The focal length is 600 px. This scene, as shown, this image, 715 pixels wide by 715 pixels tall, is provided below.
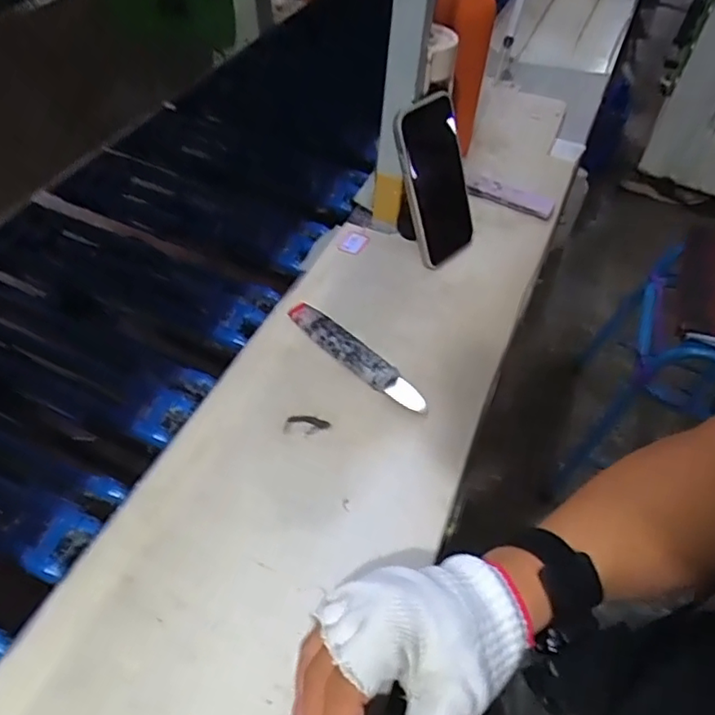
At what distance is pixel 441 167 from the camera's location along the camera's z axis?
24.62 inches

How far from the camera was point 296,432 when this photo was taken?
1.651 ft

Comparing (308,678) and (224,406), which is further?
(224,406)

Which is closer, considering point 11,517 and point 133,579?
point 133,579

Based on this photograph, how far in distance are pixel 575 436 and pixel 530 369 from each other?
0.189 metres

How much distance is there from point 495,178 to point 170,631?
608 millimetres

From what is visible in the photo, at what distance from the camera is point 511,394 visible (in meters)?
1.448

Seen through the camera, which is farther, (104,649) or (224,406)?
(224,406)

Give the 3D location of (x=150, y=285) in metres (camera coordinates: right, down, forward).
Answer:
(-0.266, -0.093, 0.771)

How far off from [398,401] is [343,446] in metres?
0.064

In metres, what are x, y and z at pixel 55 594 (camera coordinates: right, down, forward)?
(-0.206, 0.162, 0.409)

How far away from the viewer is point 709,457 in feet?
1.209

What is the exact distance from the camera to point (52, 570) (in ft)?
1.591

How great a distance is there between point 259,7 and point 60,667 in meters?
0.575

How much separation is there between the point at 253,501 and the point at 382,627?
0.181m

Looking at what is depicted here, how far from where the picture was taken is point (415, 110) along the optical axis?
584mm

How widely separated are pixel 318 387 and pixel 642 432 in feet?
3.606

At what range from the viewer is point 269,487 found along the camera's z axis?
46.9 cm

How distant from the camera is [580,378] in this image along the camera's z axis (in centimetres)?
142.1

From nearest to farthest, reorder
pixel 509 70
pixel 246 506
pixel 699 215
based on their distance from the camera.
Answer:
pixel 246 506 → pixel 509 70 → pixel 699 215

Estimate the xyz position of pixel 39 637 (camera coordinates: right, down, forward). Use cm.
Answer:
(-20.7, 18.2, 39.0)

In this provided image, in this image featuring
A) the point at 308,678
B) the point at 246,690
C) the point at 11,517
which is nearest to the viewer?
the point at 308,678

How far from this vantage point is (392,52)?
550 millimetres
